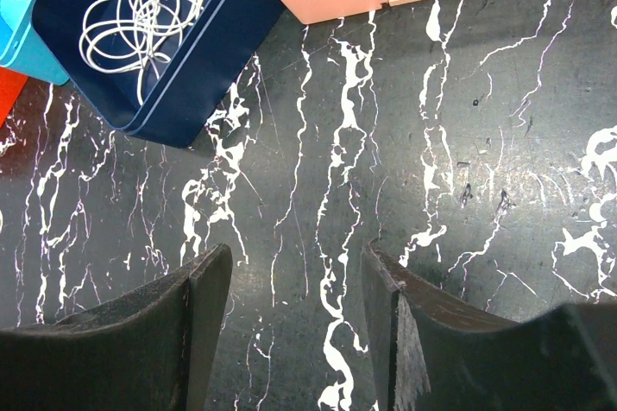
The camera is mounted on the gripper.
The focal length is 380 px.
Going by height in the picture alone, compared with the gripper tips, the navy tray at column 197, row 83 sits higher.
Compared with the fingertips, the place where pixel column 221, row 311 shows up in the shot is lower.
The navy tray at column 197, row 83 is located 7.5 in from the end effector's fingertips.
